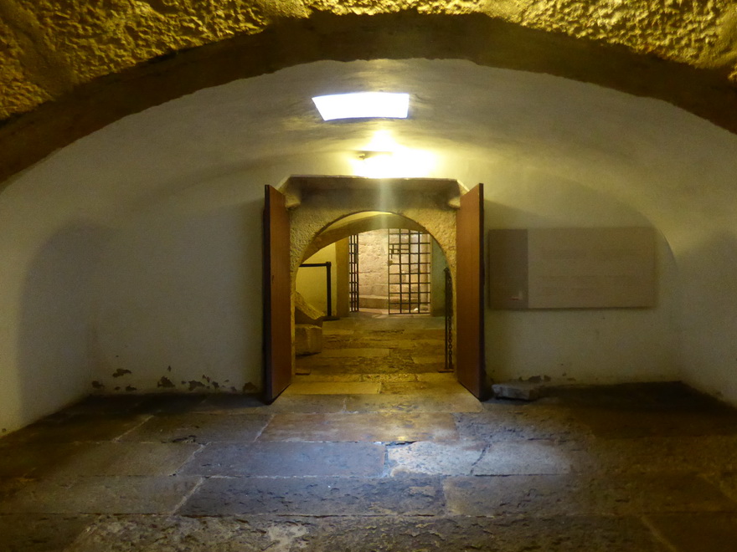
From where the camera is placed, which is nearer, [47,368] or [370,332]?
[47,368]

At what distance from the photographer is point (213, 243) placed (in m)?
4.92

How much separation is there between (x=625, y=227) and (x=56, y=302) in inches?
200

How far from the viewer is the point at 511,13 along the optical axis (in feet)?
4.59

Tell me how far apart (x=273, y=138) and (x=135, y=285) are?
2.07 metres

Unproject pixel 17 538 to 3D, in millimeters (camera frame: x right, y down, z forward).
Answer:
(-1571, 1176, 2346)

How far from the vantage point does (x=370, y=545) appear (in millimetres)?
2212

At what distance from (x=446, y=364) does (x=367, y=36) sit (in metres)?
4.70

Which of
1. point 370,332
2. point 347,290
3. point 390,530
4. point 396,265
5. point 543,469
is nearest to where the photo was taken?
point 390,530

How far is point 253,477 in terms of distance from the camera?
2974 mm

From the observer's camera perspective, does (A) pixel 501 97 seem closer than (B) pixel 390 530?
No

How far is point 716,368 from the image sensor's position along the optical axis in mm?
4259

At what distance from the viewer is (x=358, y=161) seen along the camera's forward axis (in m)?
4.81

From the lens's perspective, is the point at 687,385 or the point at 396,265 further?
the point at 396,265

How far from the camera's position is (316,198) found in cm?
532

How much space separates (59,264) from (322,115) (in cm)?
257

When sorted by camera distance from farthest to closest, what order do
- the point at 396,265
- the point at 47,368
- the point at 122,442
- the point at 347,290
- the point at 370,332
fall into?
the point at 396,265 → the point at 347,290 → the point at 370,332 → the point at 47,368 → the point at 122,442

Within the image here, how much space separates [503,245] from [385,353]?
2.78m

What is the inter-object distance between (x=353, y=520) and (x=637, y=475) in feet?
5.35

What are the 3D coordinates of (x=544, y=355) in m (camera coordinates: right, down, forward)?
(1.67, 0.75, 4.85)

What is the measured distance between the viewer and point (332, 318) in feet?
37.4

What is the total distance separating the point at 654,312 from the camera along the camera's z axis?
482 cm

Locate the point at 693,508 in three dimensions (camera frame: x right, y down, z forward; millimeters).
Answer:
(1567, 1122, 2437)
